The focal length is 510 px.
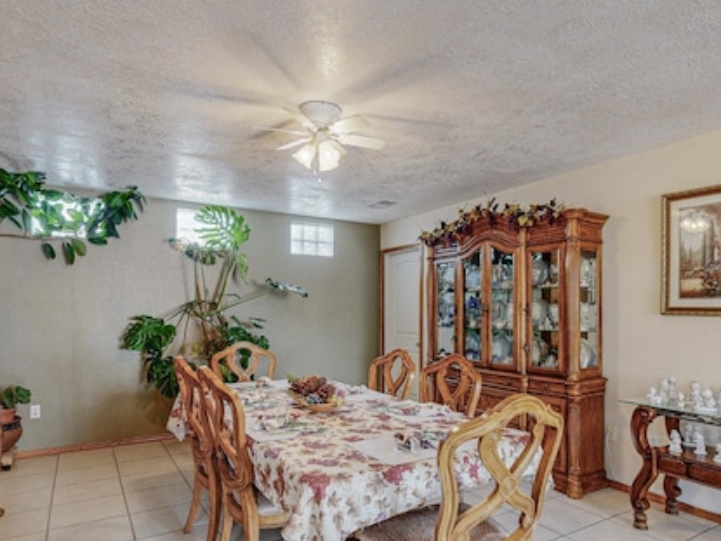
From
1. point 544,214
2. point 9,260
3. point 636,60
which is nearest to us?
point 636,60

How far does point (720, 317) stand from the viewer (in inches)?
113

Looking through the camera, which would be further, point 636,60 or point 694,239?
point 694,239

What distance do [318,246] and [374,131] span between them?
2871 mm

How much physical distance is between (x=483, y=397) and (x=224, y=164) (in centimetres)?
260

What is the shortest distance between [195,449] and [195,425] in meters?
0.24

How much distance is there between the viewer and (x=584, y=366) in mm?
3383

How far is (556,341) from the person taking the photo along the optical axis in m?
3.47

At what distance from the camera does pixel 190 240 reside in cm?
499

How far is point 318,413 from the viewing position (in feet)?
8.39

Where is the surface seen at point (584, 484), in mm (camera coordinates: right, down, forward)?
(1509, 1440, 3256)

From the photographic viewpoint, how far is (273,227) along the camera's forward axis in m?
5.48

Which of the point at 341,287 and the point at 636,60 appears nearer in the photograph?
the point at 636,60

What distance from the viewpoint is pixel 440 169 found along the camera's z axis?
150 inches

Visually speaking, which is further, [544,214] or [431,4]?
[544,214]

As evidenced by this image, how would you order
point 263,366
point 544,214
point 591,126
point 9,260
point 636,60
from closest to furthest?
point 636,60 < point 591,126 < point 544,214 < point 9,260 < point 263,366

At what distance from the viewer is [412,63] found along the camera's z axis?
7.22 ft

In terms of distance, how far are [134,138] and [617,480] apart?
12.7 feet

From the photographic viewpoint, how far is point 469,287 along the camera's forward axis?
13.8 feet

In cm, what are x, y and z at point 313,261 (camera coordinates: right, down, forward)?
(-51, -8, 572)

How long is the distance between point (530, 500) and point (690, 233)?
2.29 metres

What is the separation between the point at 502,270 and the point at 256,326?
8.53 ft

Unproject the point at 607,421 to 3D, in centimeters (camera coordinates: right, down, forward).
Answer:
(174, 107, 344)
